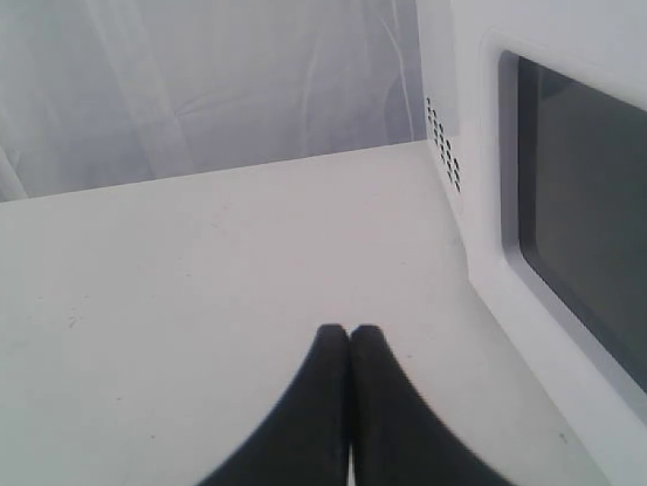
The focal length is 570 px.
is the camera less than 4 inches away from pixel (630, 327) no
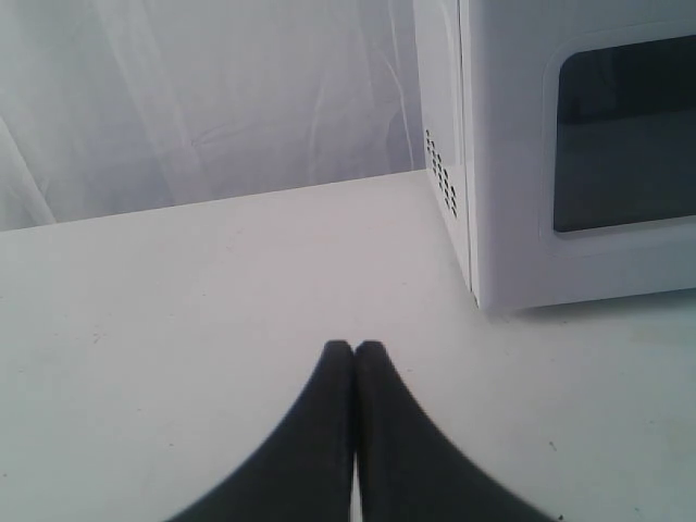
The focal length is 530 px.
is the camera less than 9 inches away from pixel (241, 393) no
